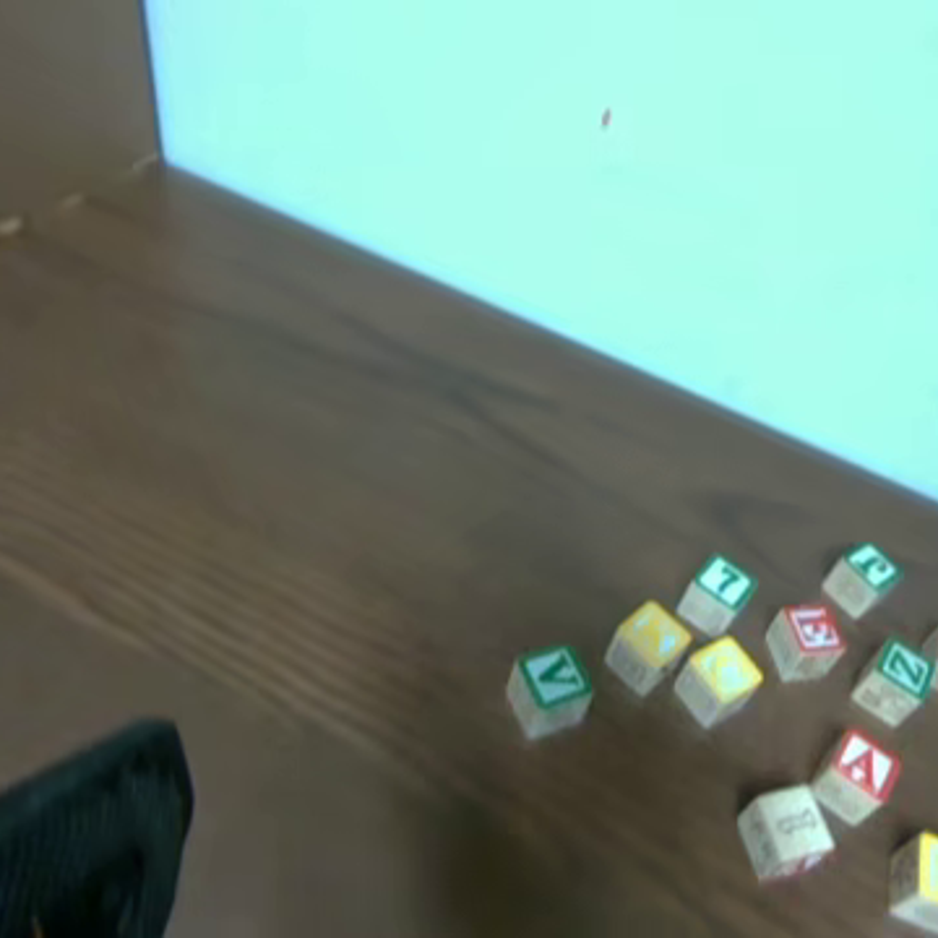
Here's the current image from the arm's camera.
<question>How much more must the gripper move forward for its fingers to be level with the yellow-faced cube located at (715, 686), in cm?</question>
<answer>The yellow-faced cube located at (715, 686) is 26.4 centimeters ahead.</answer>
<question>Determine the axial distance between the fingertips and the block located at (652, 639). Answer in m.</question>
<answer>It's 0.283 meters.</answer>
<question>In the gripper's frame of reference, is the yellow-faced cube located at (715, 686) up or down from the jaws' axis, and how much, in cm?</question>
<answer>The up/down offset of the yellow-faced cube located at (715, 686) from the tool axis, in the gripper's frame, is 21.3 centimeters down.</answer>
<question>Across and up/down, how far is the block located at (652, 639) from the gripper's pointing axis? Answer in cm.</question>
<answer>To center the block located at (652, 639) on the tool axis, the gripper moves 2.8 centimeters to the right and 19.8 centimeters down.</answer>
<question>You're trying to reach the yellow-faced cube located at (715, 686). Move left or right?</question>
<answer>I'd say right.</answer>
